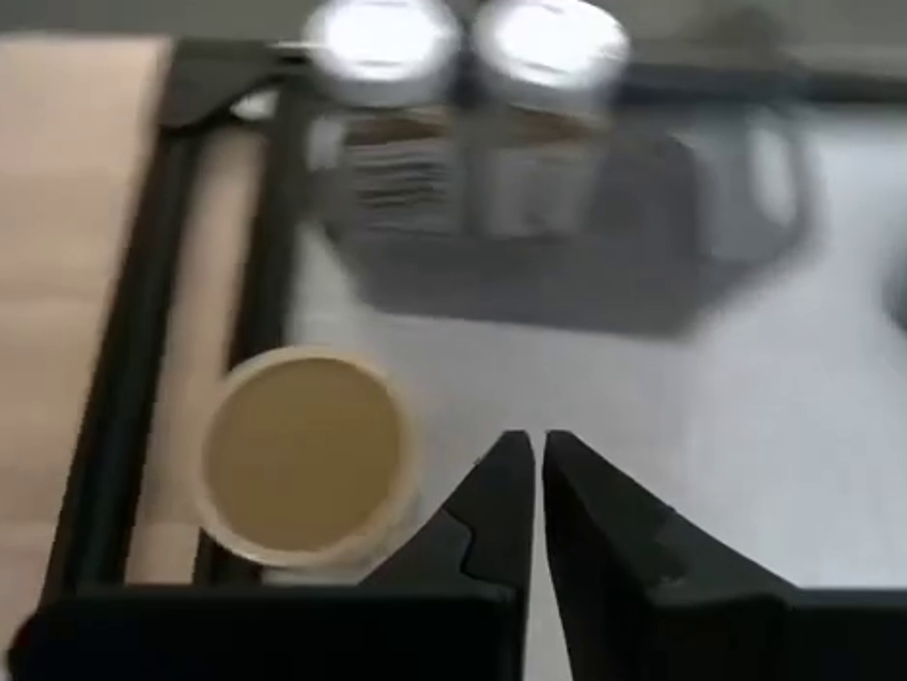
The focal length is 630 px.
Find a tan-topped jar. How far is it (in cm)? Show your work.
Pixel: (304, 455)
Endpoints: (264, 565), (357, 359)
Apparent span = √((357 − 264)² + (565 − 359)²) = 226 px
Actual span ≈ 5.8 cm
Depth = focal length × actual span / apparent span = 630 × 5.8 / 226 = 16.2 cm
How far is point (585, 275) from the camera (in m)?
0.319
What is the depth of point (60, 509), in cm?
25.3
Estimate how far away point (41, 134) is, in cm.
32.8
